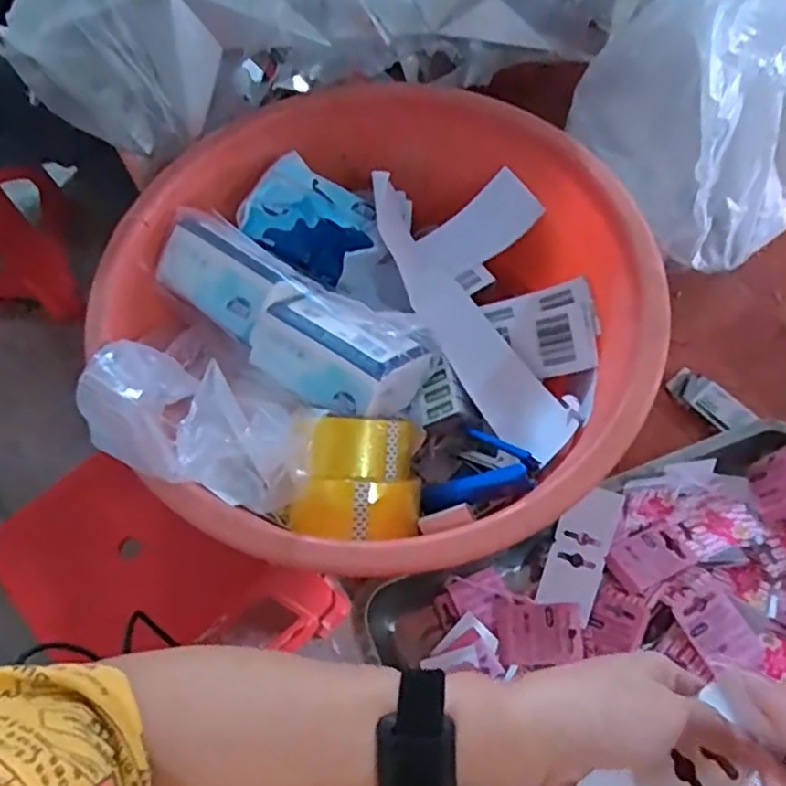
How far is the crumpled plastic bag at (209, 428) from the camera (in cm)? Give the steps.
Opposite edges: (78, 379), (302, 459)
True span ≈ 16.7 cm
Span in pixels = sqrt((302 - 78)^2 + (459 - 379)^2) = 238 px
Focal length ≈ 670 px
Distance = focal length * true span / span in pixels = 670 * 16.7 / 238 = 47.0 cm
